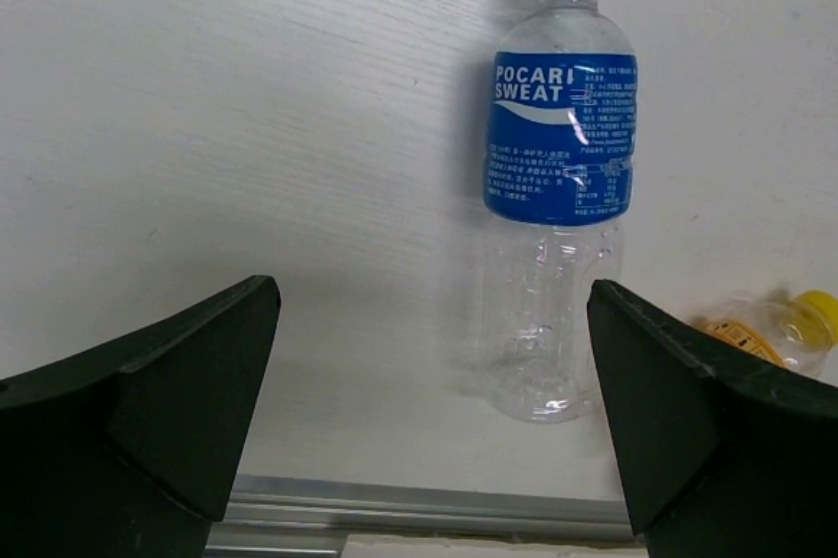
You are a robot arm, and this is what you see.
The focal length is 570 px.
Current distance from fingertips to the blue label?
10.2 cm
